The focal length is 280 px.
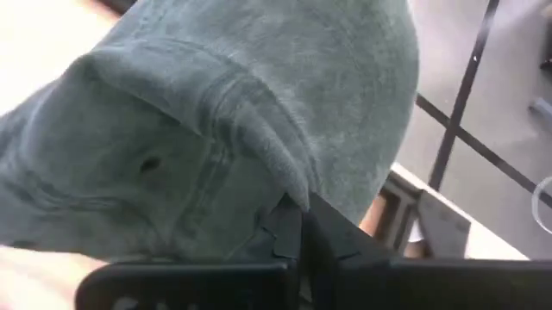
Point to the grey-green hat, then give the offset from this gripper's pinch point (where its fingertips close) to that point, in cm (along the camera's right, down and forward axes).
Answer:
(250, 112), offset (-1.9, -3.4, -0.9)

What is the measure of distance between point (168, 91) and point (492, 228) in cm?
189.2

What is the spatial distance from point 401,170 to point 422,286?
0.259 m

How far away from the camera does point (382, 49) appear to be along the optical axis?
0.437 feet

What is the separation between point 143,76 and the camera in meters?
0.101

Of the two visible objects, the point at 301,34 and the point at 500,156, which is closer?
the point at 301,34

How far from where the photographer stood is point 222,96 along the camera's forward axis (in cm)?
9.9

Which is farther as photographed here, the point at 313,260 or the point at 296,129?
the point at 296,129

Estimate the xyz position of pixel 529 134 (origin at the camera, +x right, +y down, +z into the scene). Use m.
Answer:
(1.642, -0.141, 1.778)

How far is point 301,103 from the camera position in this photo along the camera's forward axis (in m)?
0.115

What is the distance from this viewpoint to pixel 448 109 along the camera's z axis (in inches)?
63.00

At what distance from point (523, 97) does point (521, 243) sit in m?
0.979

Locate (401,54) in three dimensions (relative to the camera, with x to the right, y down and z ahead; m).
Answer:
(0.063, -0.050, 0.137)

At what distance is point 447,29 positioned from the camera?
1.784 metres

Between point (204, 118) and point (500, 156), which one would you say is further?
point (500, 156)

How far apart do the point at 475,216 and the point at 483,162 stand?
33.5 cm

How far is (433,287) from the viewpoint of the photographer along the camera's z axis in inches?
1.40

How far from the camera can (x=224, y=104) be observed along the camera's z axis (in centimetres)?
9.9
